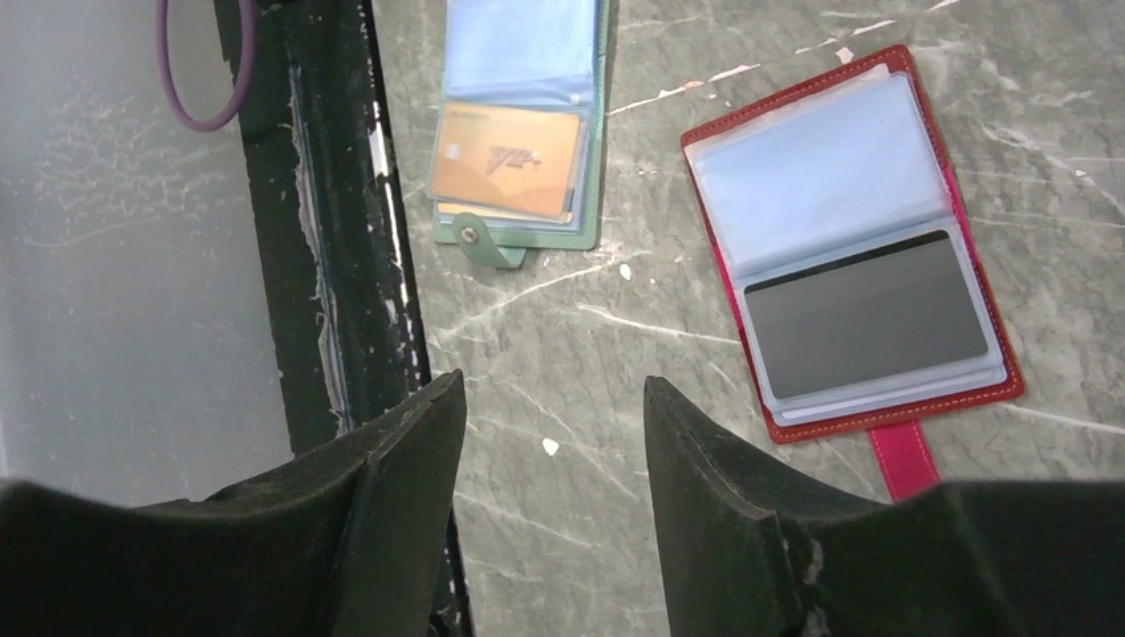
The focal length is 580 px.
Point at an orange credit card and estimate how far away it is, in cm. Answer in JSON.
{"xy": [506, 146], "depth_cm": 31.8}
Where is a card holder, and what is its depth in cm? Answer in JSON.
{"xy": [821, 173], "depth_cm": 25.3}
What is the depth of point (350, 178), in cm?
37.3
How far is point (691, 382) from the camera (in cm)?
29.3
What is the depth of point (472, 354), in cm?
34.2
